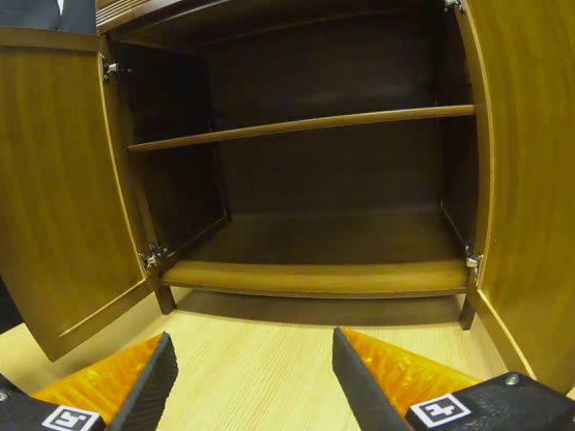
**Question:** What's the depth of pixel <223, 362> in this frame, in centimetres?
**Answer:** roughly 50.8 cm

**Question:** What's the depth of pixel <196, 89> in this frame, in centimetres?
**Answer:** roughly 76.2 cm

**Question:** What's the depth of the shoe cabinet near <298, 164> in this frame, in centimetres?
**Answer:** roughly 86.7 cm

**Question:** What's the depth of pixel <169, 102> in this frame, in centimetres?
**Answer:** roughly 66.4 cm

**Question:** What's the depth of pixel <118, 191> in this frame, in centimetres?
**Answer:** roughly 54.0 cm

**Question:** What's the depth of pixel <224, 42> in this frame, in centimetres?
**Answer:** roughly 74.8 cm

